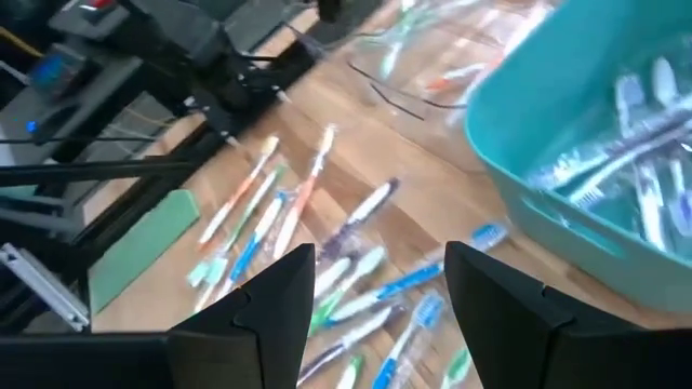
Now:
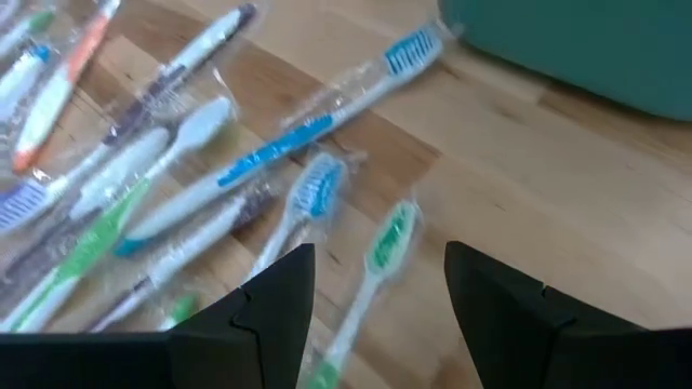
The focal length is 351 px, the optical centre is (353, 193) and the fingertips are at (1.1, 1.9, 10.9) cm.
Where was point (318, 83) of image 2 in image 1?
[436, 242]
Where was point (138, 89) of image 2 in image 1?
[333, 228]
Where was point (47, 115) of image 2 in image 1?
[286, 238]
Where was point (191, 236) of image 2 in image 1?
[362, 324]
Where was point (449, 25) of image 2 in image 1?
[512, 221]
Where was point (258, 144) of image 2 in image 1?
[399, 275]
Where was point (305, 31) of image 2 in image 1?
[428, 202]
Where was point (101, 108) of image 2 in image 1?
[313, 236]
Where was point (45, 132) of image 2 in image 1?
[286, 247]
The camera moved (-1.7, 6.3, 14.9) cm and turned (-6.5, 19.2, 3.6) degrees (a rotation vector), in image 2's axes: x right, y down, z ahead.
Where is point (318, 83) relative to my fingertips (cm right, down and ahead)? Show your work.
In image 1: (436, 242)
Lens distortion: small
With the camera's turn undone = (436, 242) rotated by (6.5, -19.2, -3.6) degrees = (318, 199)
Parallax in y = 199 - 83 = 116 px
Pixels from centre = 199 - 193 = 6 px
Depth = (focal length * move down - pixels from centre * move ahead) / parallax = (351 * 6.3 - 6 * 14.9) / 116 = (2211.3 - 89.4) / 116 = 2121.9 / 116 = 18.3 cm
Right of the camera = (x - centre x) * depth / focal length = (318 - 353) * 18.3 / 351 = -1.8 cm
Down from the camera = (y - centre y) * depth / focal length = (83 - 193) * 18.3 / 351 = -5.7 cm
Offset = (right, down, depth) - fingertips = (-1.8, -5.7, 18.3) - (1.1, 1.9, 10.9) = (-2.9, -7.6, 7.4) cm
Between the fingers? no
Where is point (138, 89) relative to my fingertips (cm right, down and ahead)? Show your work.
In image 1: (333, 228)
Lens distortion: small
With the camera's turn undone = (333, 228) rotated by (6.5, -19.2, -3.6) degrees = (210, 194)
Parallax in y = 194 - 89 = 105 px
Pixels from centre = 194 - 193 = 1 px
Depth = (focal length * move down - pixels from centre * move ahead) / parallax = (351 * 6.3 - 1 * 14.9) / 105 = (2211.3 - 14.9) / 105 = 2196.4 / 105 = 20.9 cm
Right of the camera ~ -12.9 cm
Down from the camera ~ -6.4 cm
Offset = (right, down, depth) - fingertips = (-12.9, -6.4, 20.9) - (1.1, 1.9, 10.9) = (-14.0, -8.3, 10.0) cm
Between the fingers? no
